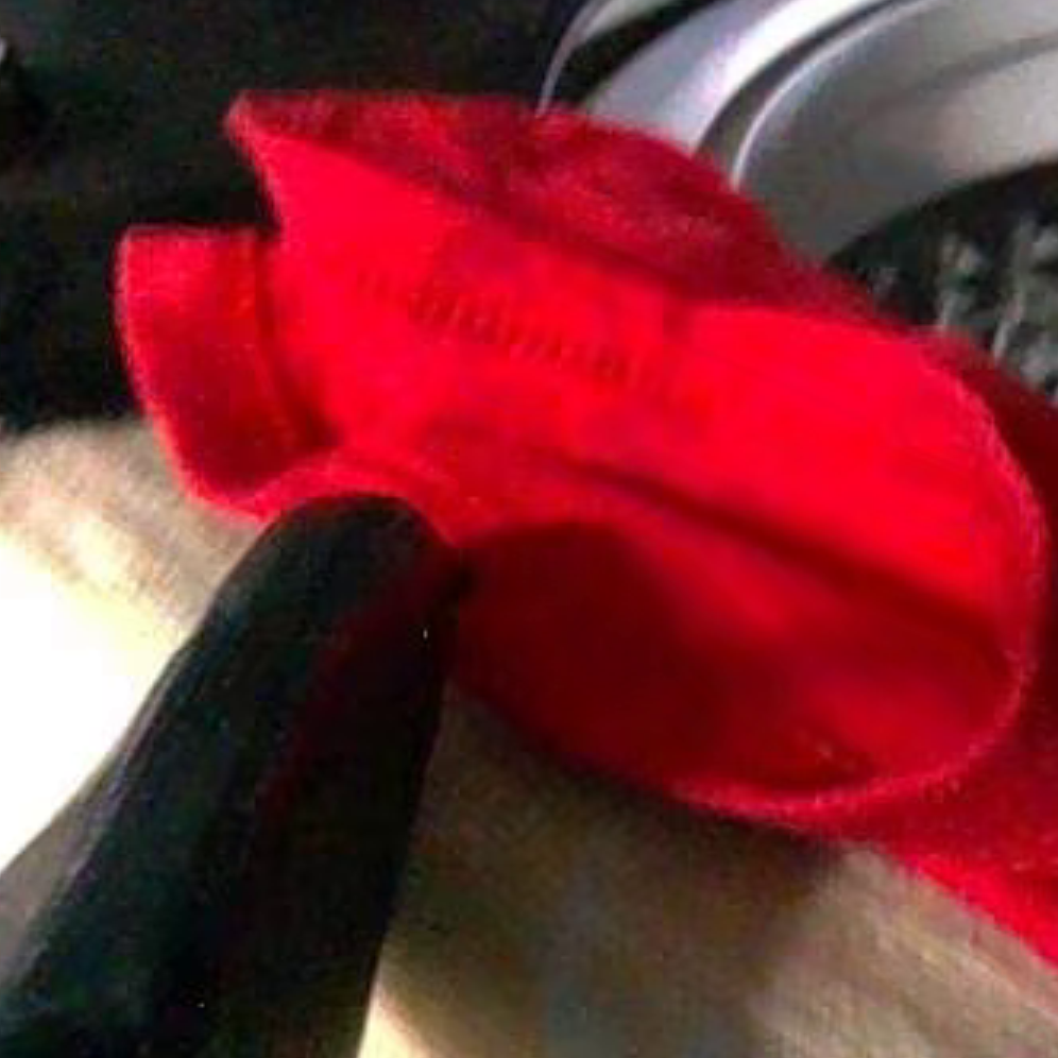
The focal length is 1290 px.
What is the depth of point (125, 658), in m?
0.107
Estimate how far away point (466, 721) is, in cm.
9.9
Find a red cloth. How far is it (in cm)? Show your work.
Pixel: (766, 521)
Opposite edges: (639, 783), (915, 332)
Span in pixels = sqrt((915 - 639)**2 + (783 - 332)**2) = 529 px
True span ~ 4.2 cm
Depth = focal length * true span / span in pixels = 1290 * 4.2 / 529 = 10.2 cm
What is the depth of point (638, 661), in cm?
9.8
